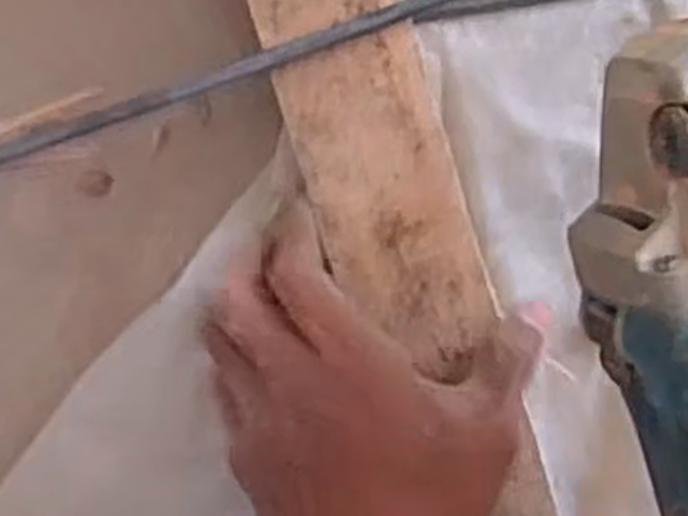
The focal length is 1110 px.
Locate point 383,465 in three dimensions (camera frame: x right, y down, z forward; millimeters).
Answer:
(15, 66, 370)

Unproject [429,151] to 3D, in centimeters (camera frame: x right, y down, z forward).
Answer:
(3.3, -3.9, 41.5)

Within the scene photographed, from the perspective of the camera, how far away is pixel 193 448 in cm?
44.8

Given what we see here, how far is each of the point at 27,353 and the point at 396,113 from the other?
0.18 metres

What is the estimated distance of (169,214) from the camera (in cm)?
46.7

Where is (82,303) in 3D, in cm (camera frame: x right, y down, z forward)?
(-9.7, 1.6, 47.4)

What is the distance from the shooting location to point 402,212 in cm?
41.7

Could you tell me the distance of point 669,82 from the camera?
10.62 inches

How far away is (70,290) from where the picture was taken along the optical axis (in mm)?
473

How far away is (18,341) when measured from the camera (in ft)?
1.57

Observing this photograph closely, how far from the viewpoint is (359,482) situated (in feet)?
1.21

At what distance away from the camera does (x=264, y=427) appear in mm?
393

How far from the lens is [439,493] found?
368 millimetres
